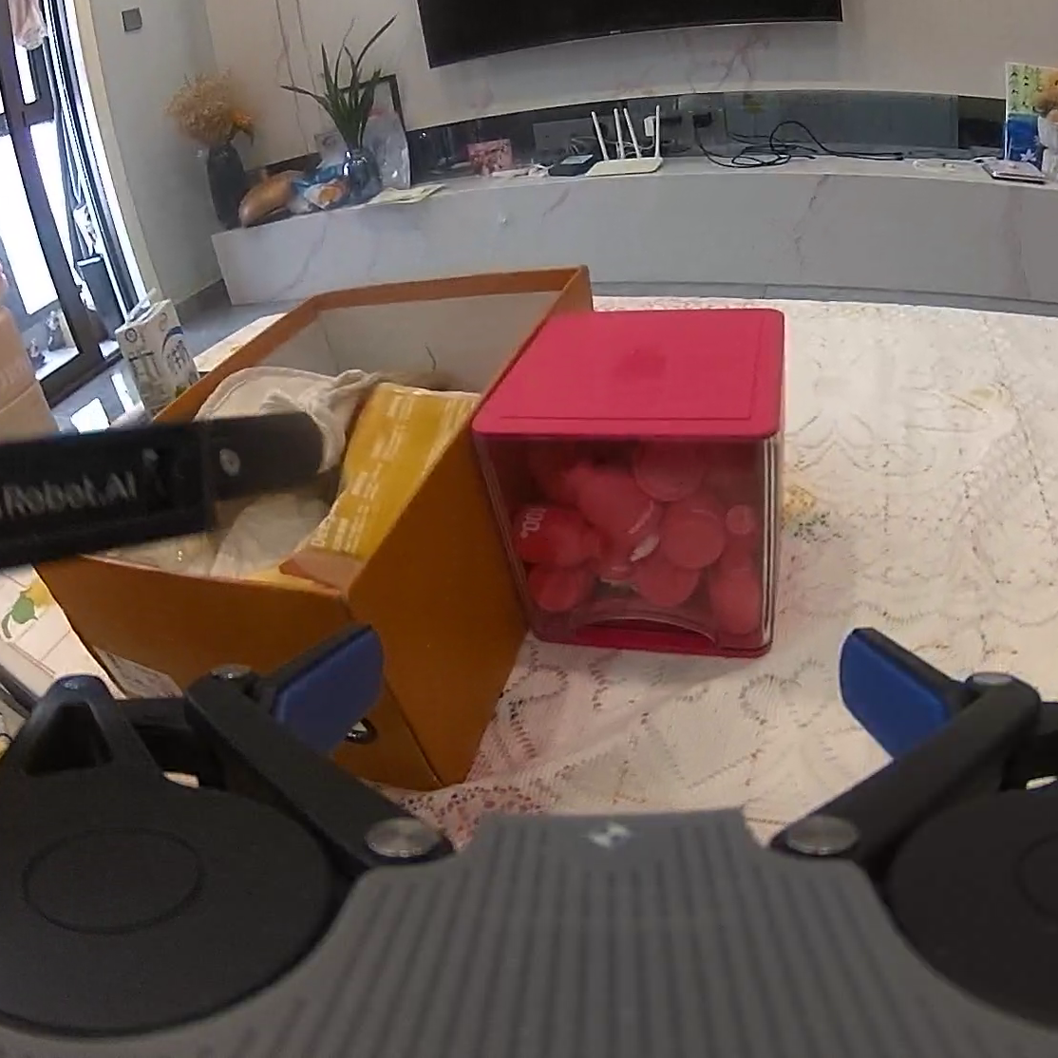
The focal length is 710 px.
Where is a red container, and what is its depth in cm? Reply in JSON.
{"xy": [632, 438], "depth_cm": 25.8}
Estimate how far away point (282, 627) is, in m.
0.22
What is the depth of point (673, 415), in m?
0.27
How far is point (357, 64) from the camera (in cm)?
194.1
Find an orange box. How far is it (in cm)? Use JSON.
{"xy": [436, 593], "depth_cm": 25.3}
